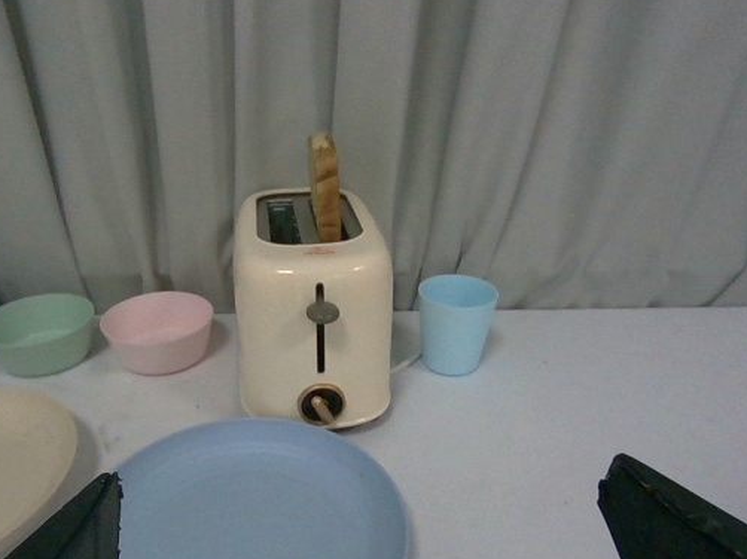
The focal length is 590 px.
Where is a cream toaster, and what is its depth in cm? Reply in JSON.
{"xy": [313, 299], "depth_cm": 44.4}
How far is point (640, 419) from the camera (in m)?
0.529
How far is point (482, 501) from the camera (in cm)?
44.8
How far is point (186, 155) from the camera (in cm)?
59.6
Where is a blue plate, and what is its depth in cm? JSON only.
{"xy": [264, 527], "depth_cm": 42.7}
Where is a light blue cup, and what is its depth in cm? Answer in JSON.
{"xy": [453, 344], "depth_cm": 57.6}
